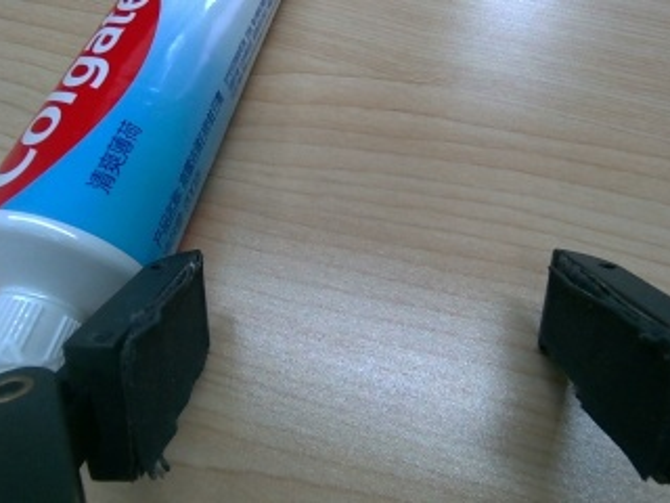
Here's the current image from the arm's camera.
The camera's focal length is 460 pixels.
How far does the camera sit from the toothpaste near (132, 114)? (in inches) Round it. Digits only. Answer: 4
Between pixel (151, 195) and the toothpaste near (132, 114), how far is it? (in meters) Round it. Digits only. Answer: 0.02
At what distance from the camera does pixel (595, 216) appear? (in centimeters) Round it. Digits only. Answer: 12
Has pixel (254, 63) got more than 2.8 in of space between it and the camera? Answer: Yes
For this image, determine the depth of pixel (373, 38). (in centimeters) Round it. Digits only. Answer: 16
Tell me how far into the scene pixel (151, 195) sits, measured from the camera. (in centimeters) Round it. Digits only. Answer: 9
